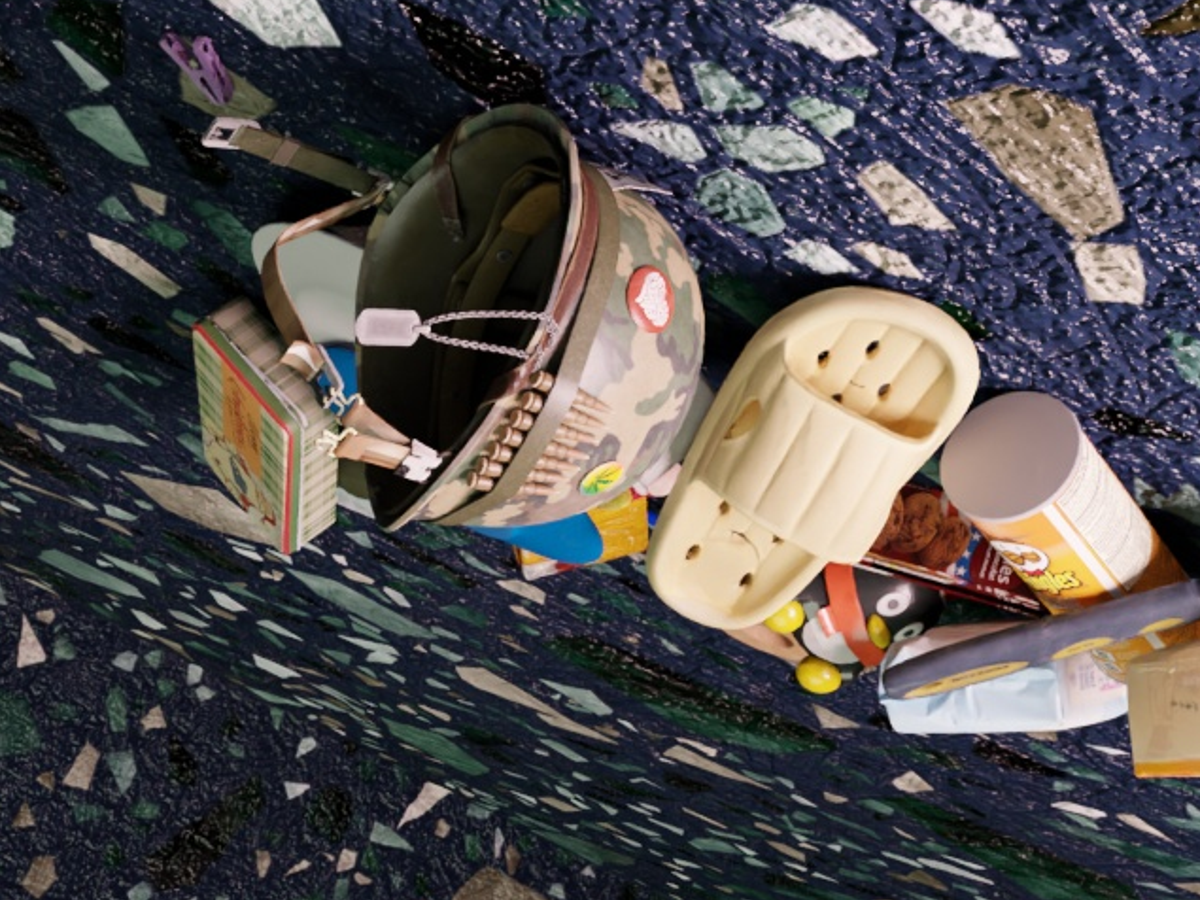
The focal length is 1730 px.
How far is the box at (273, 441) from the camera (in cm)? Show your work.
Endpoints: (194, 327), (329, 526)
Real size ~ 17.5 cm
Apparent size = sqrt((329 - 194)**2 + (526 - 327)**2) = 240 px
Depth = focal length * real size / apparent size = 1730 * 17.5 / 240 = 126.1 cm
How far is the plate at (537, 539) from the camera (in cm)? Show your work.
Endpoints: (320, 372), (588, 564)
Real size ~ 20.9 cm
Apparent size = sqrt((588 - 320)**2 + (564 - 372)**2) = 330 px
Depth = focal length * real size / apparent size = 1730 * 20.9 / 330 = 109.6 cm
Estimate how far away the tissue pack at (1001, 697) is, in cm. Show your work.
Endpoints: (879, 691), (1127, 688)
Real size ~ 15.5 cm
Apparent size = sqrt((1127 - 879)**2 + (691 - 688)**2) = 248 px
Depth = focal length * real size / apparent size = 1730 * 15.5 / 248 = 108.1 cm
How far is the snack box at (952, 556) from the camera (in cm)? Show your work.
Endpoints: (867, 552), (1045, 609)
Real size ~ 11.3 cm
Apparent size = sqrt((1045 - 867)**2 + (609 - 552)**2) = 187 px
Depth = focal length * real size / apparent size = 1730 * 11.3 / 187 = 104.5 cm
